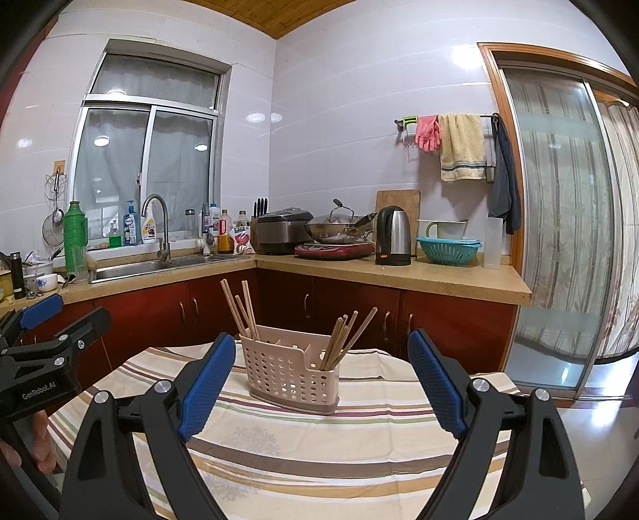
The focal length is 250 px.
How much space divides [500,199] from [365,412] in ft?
3.361

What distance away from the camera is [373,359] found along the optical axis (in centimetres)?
63.1

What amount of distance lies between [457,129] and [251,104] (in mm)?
1580

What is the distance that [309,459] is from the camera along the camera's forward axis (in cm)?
30.3

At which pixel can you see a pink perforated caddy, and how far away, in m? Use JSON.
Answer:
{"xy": [291, 374], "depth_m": 0.411}

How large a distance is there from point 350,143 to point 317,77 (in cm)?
70.5

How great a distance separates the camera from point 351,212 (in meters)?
1.079

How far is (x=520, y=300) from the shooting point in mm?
507

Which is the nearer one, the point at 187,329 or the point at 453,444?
the point at 453,444

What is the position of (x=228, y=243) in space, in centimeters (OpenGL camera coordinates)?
(-56.6, 16.3, -142.2)

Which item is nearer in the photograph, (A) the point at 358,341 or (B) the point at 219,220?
(A) the point at 358,341

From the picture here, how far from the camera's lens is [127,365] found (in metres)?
0.490

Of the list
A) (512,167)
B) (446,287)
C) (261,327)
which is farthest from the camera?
(512,167)

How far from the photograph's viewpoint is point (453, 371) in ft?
0.274

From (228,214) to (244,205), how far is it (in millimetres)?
300

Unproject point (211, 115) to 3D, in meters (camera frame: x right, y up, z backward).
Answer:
(-0.848, 1.204, -1.492)

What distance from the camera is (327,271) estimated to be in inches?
36.01

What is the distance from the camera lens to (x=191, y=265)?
0.969 metres
